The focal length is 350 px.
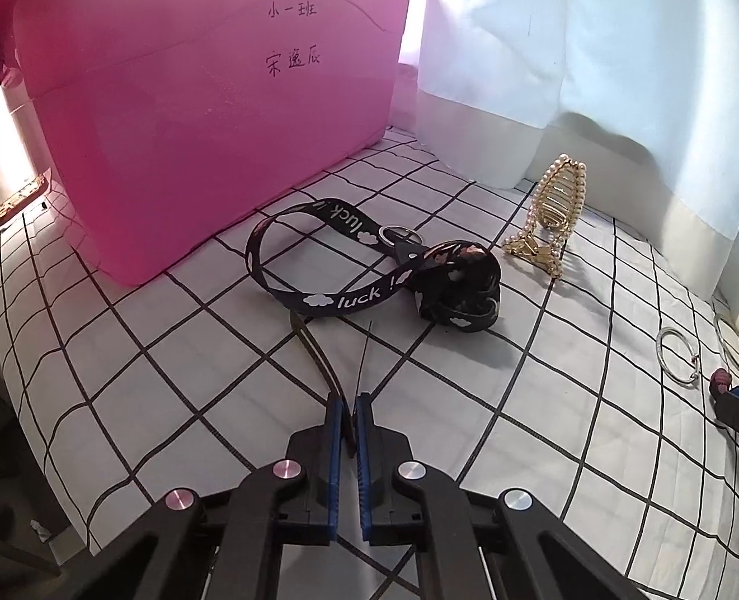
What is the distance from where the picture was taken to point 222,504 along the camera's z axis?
65 mm

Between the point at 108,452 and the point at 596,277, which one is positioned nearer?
the point at 108,452

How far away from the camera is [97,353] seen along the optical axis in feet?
0.43

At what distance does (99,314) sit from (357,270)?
0.15 meters

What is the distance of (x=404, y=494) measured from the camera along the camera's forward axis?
0.228 feet

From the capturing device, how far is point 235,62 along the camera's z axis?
0.13 metres

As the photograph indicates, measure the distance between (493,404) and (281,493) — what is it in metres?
0.10

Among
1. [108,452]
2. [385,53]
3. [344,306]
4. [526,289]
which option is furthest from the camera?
[385,53]

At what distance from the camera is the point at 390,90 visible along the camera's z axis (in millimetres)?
293

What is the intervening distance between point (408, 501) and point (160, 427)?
4.07 inches

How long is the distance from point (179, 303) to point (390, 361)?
112 mm

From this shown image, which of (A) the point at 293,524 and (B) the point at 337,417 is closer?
(A) the point at 293,524

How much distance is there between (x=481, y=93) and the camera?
0.24 meters

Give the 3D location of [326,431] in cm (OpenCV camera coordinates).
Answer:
(-1.2, 3.8, 9.3)

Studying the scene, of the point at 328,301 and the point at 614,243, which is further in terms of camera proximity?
the point at 614,243

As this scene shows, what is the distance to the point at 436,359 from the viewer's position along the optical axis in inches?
5.90

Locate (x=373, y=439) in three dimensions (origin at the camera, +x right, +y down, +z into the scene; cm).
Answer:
(0.1, 3.9, 9.0)

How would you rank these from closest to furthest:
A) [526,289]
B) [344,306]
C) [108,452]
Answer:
[108,452]
[344,306]
[526,289]

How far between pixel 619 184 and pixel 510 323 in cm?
25.4

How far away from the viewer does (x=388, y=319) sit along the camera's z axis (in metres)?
0.16

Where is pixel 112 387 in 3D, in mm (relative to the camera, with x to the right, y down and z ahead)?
(-117, 39, 120)

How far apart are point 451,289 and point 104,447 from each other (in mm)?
167

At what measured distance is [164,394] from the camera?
123mm
